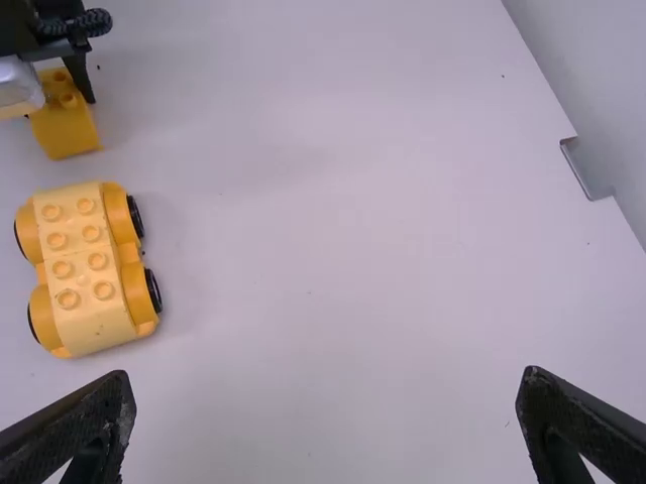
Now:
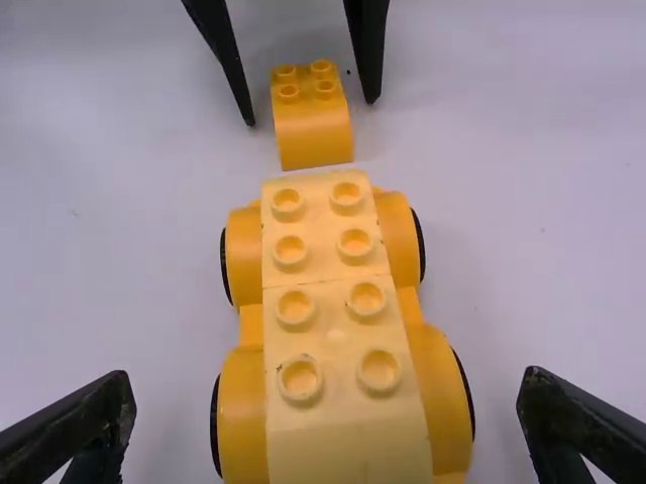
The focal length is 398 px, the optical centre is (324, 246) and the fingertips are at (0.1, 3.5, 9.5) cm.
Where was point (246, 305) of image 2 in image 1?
[38, 263]
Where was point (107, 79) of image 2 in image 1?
out of view
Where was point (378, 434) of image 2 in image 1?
[105, 313]
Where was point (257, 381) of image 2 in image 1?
[49, 302]
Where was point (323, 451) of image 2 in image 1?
[82, 324]
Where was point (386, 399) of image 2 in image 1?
[107, 300]
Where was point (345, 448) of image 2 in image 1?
[92, 321]
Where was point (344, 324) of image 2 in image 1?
[87, 272]
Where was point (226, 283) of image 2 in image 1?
[23, 252]
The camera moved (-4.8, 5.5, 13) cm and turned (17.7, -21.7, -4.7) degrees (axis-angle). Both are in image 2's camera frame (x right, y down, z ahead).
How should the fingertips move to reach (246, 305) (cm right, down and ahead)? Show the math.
Same point in image 1: (38, 263)
Lens distortion: small
With the camera's turn undone = (38, 263) rotated by (-17.7, 21.7, 4.7) degrees = (212, 363)
Disparity in y = 363 − 305 = 58 px
Pixels from centre = 363 − 246 = 117 px
Depth = (focal length × move down − pixels from centre × move ahead) ÷ disparity = (398 × 5.5 − 117 × 13) ÷ 58 = (2189 − 1521) ÷ 58 = 668 ÷ 58 = 11.5 cm
Right of the camera = (x − centre x) × depth ÷ focal length = (246 − 324) × 11.5 ÷ 398 = -2.3 cm
Down from the camera = (y − centre y) × depth ÷ focal length = (305 − 246) × 11.5 ÷ 398 = 1.7 cm
Offset = (right, down, depth) − fingertips = (-2.3, 1.7, 11.5) − (0.1, 3.5, 9.5) = (-2.4, -1.8, 2.0) cm
Between the fingers? no
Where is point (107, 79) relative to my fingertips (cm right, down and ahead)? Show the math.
Same point in image 1: out of view, so can't triangulate
Estimated depth ≈ 22.5 cm
Right of the camera ≈ -12.4 cm
Down from the camera ≈ -9.6 cm
Offset = (right, down, depth) − fingertips = (-12.4, -9.6, 22.5) − (0.1, 3.5, 9.5) = (-12.5, -13.1, 13.0) cm
Between the fingers? no
